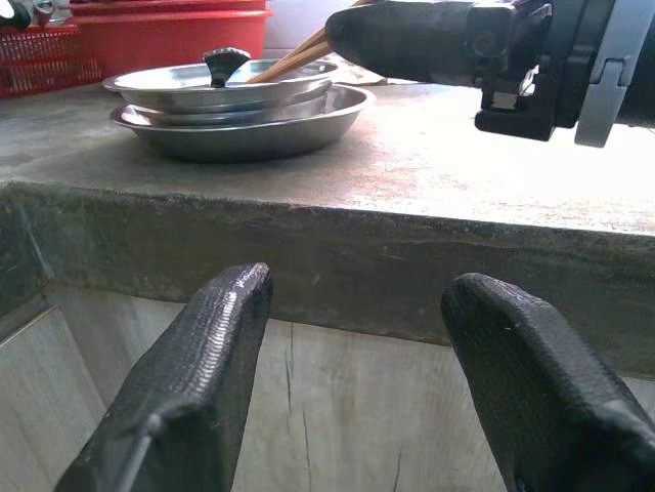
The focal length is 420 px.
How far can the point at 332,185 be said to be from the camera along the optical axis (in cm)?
22.9

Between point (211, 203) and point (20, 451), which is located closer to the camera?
point (211, 203)

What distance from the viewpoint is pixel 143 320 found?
0.29 meters

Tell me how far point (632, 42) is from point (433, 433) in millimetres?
258

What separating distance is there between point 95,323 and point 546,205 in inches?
11.81

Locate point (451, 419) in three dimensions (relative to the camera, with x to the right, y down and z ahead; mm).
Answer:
(81, 117, 282)

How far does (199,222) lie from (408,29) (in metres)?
0.14

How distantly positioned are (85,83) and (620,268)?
727mm

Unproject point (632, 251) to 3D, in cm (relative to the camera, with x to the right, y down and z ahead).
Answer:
(12.3, 0.2, 17.1)

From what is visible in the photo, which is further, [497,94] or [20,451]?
[20,451]

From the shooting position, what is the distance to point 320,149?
291mm

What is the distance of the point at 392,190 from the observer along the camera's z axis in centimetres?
22.0

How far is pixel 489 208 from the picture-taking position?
0.20 metres

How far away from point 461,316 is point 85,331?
30.2 cm

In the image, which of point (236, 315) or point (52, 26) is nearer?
point (236, 315)

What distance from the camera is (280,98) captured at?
0.24 meters

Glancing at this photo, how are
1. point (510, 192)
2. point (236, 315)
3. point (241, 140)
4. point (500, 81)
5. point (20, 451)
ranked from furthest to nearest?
point (20, 451) > point (241, 140) > point (510, 192) > point (500, 81) > point (236, 315)

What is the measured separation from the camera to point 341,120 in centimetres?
27.4

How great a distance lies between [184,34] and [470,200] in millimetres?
423

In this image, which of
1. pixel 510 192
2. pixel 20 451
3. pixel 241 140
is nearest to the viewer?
pixel 510 192

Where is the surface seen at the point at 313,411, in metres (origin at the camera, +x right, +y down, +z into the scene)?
(-0.014, 0.125, 0.315)

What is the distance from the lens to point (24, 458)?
0.28m

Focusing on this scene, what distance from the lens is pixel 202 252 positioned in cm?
23.4
